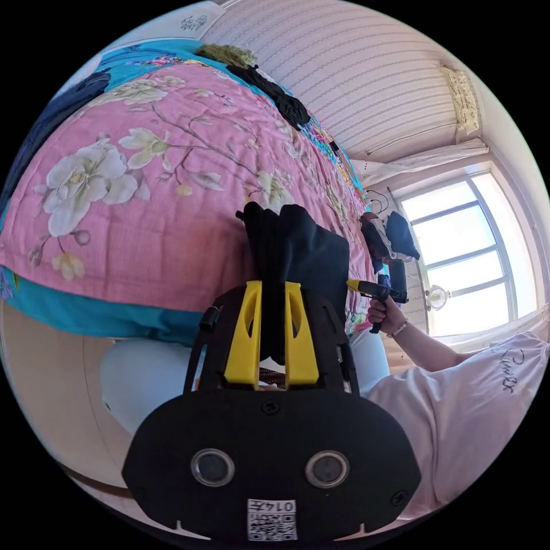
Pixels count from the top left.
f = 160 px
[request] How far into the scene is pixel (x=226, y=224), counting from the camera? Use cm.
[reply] Seen from the camera, pixel (x=226, y=224) lies at a depth of 20.3 cm.
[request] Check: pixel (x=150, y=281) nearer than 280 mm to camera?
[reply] yes
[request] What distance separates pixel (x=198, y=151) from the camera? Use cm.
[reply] From the viewpoint of this photo, pixel (x=198, y=151) is 17.5 cm away.
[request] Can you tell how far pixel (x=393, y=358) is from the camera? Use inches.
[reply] The estimated depth of pixel (x=393, y=358) from the camera is 54.8 in.
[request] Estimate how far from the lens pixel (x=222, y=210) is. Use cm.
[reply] Pixel (x=222, y=210) has a depth from the camera of 20.0 cm.
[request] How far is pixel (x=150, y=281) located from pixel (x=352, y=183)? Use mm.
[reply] Pixel (x=150, y=281) and pixel (x=352, y=183) sit about 1515 mm from each other.
